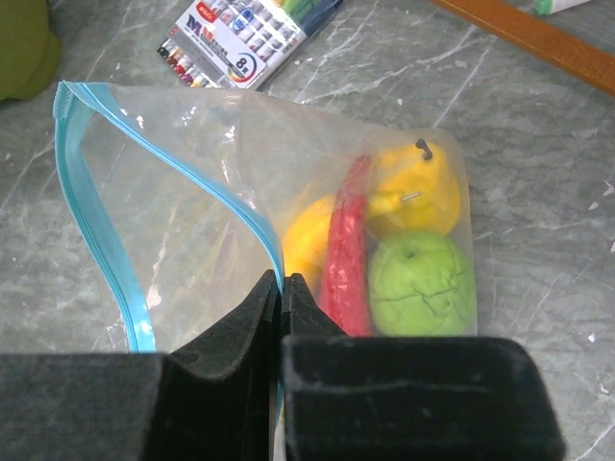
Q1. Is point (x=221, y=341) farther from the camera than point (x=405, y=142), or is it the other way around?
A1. That's point (x=405, y=142).

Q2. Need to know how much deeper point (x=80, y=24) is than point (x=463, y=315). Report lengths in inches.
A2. Estimated 5.5 inches.

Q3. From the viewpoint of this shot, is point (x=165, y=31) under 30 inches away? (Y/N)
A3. Y

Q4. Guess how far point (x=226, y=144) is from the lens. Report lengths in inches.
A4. Maybe 14.0 inches.

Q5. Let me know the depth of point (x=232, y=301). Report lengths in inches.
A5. 13.7 inches or so.

